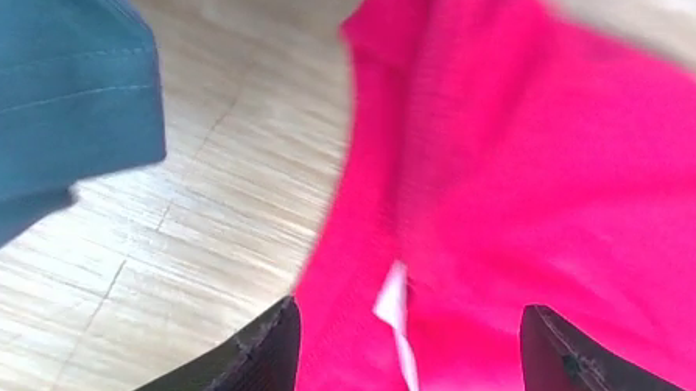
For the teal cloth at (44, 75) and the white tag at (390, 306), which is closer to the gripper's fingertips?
white tag
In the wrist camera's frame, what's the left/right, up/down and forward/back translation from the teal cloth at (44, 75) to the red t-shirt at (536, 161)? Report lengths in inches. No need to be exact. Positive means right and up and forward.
[+4, +0, +4]
